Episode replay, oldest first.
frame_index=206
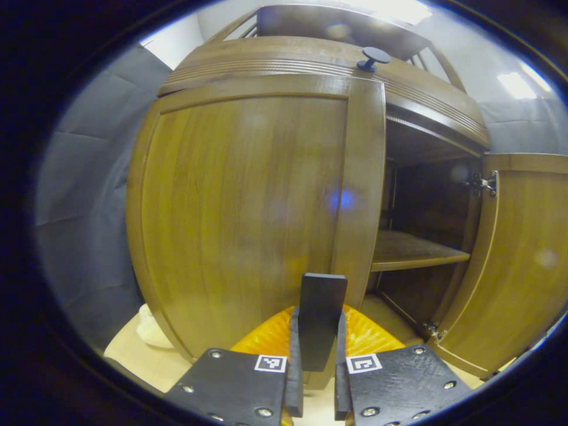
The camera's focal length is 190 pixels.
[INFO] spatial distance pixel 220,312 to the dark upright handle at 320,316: 12.6 centimetres.
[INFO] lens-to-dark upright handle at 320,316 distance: 11.3 centimetres.
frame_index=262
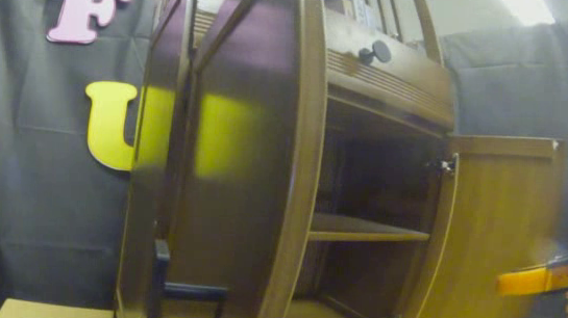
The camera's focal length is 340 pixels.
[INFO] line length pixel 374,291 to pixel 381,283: 2.9 centimetres.
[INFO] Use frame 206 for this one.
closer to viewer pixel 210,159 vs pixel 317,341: Pixel 317,341.
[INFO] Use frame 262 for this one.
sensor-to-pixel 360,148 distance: 89.1 centimetres.
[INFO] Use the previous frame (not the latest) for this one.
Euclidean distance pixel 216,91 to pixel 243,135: 7.0 centimetres.
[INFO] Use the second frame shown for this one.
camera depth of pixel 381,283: 72.4 centimetres.
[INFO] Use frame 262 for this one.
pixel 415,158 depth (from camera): 72.4 centimetres.
